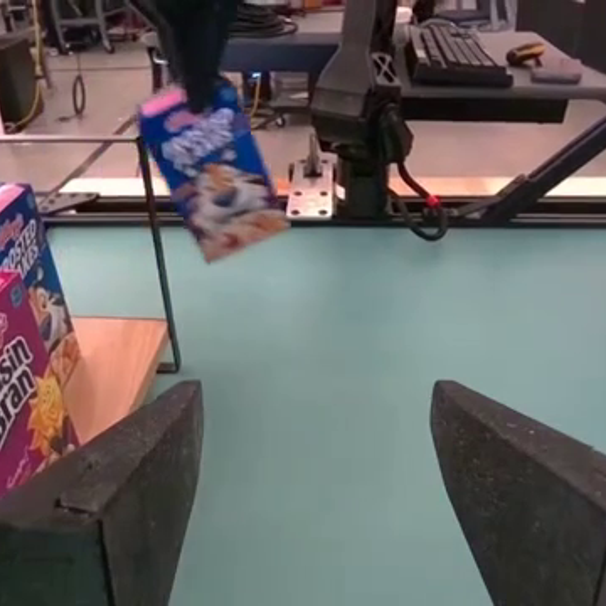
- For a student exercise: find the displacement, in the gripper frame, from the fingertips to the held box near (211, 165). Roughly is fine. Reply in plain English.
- To get to the held box near (211, 165): 5 cm left, 2 cm up and 29 cm forward.
